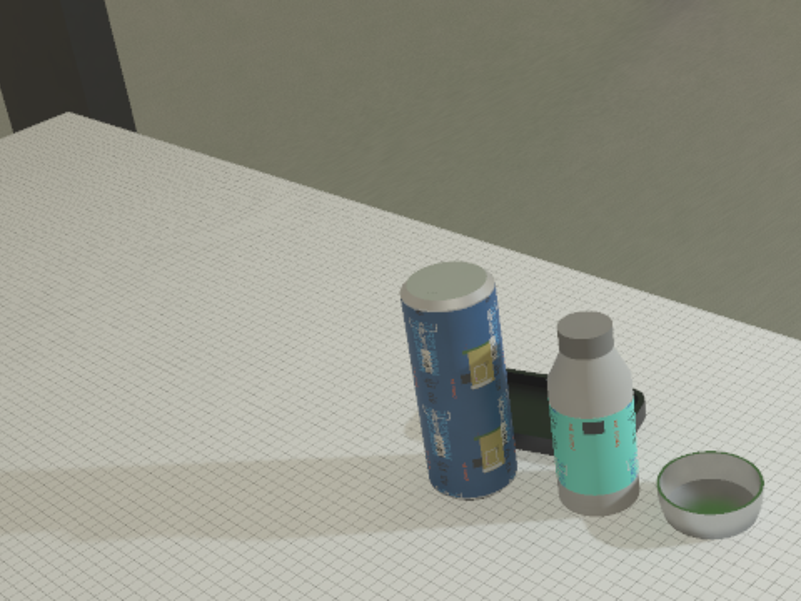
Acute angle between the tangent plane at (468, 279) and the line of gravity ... 90°
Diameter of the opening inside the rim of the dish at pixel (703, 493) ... 5.4 centimetres
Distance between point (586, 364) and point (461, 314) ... 7.2 centimetres
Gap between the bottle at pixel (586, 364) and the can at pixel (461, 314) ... 2.7 centimetres
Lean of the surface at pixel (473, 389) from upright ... 0°
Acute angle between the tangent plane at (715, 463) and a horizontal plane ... 84°
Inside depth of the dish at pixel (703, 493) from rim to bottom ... 1.7 centimetres
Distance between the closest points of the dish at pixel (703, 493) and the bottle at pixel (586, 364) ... 1.3 centimetres
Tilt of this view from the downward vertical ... 62°
